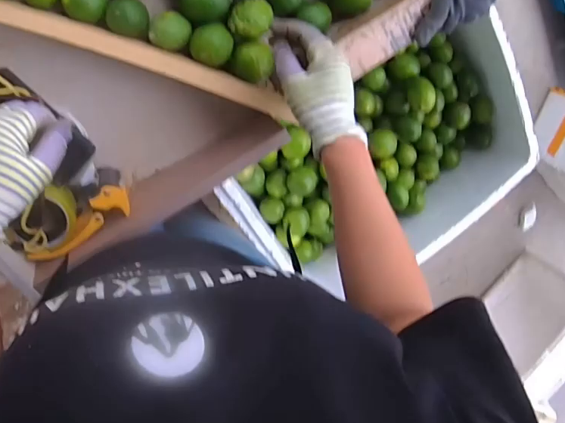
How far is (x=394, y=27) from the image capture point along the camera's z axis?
53.8 cm

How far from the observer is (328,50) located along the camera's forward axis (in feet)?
1.438

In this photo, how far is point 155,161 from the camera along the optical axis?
59.5cm

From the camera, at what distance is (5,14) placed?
39.6 centimetres

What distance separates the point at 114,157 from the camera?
0.573m

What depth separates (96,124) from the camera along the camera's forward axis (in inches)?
21.45

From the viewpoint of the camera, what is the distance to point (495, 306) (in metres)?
1.913
